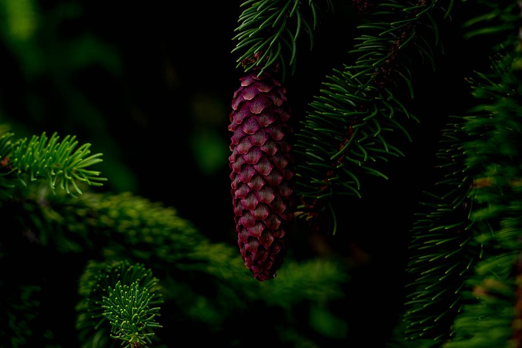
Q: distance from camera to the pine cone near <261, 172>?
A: 30.8 cm.
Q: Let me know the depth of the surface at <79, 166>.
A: 33.0 cm.
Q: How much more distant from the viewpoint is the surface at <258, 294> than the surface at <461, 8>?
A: 9.0 cm.
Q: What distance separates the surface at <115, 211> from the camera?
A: 38.3 cm.
